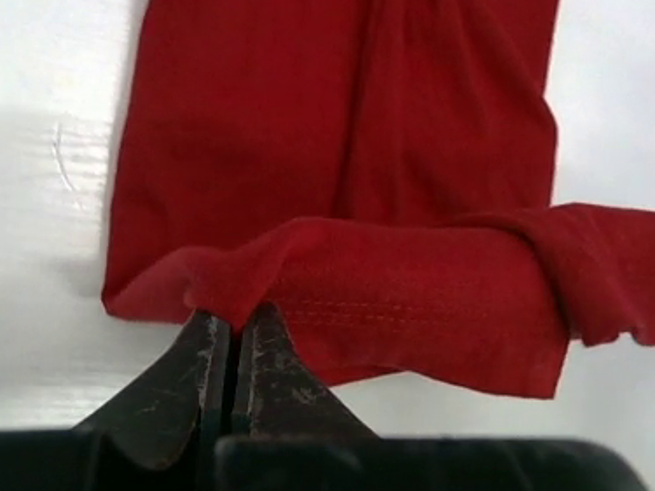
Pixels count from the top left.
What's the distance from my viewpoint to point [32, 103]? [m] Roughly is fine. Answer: 0.22 meters
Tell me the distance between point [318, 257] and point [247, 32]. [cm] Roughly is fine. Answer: 14 centimeters
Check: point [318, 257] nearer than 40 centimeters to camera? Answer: Yes
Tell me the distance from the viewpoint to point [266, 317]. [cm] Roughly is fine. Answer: 13 centimeters
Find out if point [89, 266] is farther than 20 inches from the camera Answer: No
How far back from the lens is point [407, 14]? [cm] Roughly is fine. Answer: 31 centimeters
